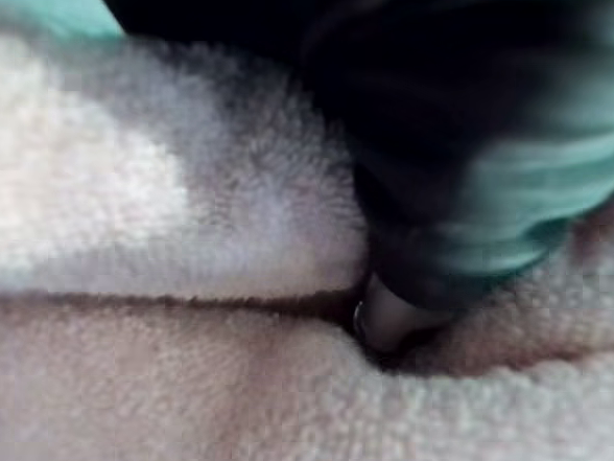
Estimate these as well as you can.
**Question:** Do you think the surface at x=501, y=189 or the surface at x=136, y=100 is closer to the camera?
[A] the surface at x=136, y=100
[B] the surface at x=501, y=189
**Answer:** [B]

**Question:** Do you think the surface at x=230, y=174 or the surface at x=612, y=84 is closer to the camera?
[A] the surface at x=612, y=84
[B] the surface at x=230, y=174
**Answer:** [A]

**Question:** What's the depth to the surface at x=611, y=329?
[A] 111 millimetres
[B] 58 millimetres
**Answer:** [B]

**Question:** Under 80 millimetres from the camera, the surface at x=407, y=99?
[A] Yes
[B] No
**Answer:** [A]

